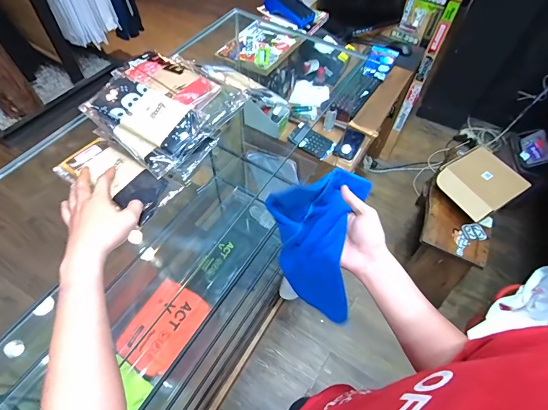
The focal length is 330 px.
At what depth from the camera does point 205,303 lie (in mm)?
1239

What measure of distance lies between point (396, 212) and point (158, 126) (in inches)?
65.59

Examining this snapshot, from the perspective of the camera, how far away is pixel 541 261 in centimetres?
144.3

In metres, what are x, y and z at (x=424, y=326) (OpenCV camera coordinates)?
(0.208, 0.168, 0.459)

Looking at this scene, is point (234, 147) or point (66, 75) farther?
point (66, 75)

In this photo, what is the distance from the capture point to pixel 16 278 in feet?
5.729

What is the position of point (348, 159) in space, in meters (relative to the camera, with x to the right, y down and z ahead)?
(0.265, -0.162, 1.179)

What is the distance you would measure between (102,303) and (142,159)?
23.9 centimetres

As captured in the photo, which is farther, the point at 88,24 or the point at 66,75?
the point at 66,75

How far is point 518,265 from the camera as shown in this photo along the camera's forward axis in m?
1.607

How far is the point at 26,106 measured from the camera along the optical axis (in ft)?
6.945

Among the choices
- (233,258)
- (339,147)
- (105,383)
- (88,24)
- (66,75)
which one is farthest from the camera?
(66,75)

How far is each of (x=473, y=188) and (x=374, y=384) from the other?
0.915 m

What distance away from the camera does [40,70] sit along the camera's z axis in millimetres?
2291

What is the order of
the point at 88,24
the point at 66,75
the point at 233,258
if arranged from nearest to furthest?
the point at 233,258 → the point at 88,24 → the point at 66,75

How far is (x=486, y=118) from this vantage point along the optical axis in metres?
2.234

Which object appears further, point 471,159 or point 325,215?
point 471,159

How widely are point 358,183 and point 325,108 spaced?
79.4 cm

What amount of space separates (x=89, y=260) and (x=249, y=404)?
1.223m

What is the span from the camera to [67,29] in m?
2.066

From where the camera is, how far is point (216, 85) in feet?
2.070

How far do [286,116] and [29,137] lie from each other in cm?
195.8

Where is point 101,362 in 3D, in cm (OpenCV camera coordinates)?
(-18.4, 16.8, 35.3)
